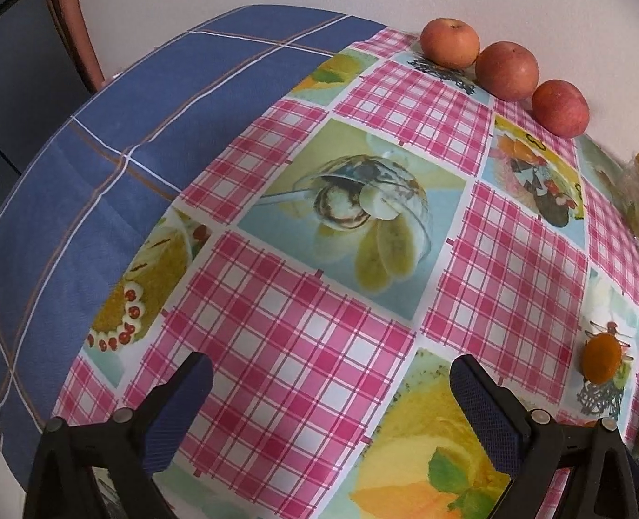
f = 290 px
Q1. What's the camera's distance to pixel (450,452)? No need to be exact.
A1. Close to 11 cm.

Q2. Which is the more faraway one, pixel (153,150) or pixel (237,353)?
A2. That would be pixel (153,150).

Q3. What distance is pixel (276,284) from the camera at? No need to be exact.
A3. Depth: 15 cm.

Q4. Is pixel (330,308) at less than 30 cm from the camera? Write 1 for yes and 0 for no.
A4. 1

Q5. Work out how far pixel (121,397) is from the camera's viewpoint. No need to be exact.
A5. Maybe 12 cm.

